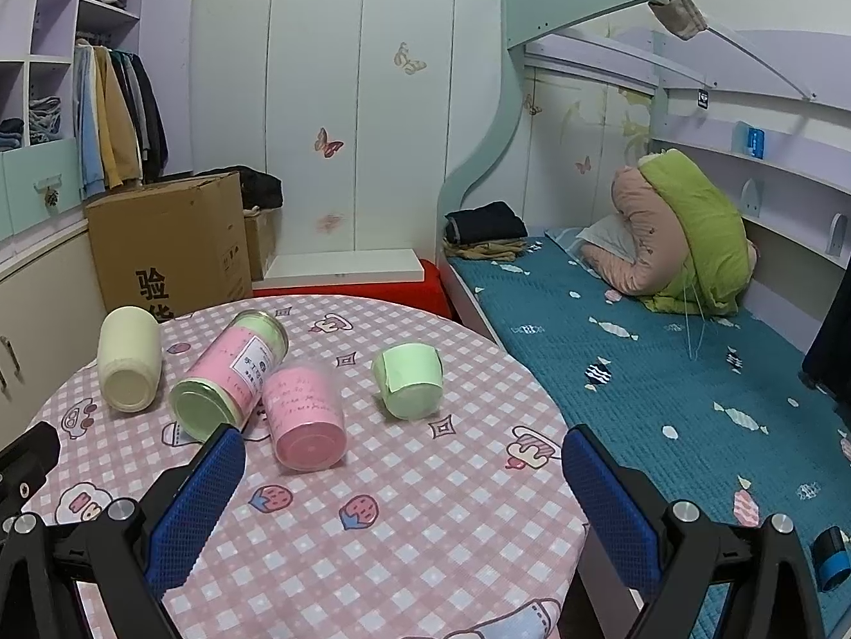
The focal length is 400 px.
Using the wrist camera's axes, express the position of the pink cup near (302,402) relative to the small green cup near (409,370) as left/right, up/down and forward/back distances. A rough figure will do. 8 cm to the left, then 2 cm down, then 5 cm back
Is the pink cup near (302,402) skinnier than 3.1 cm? nope
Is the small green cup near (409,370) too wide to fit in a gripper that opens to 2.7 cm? yep
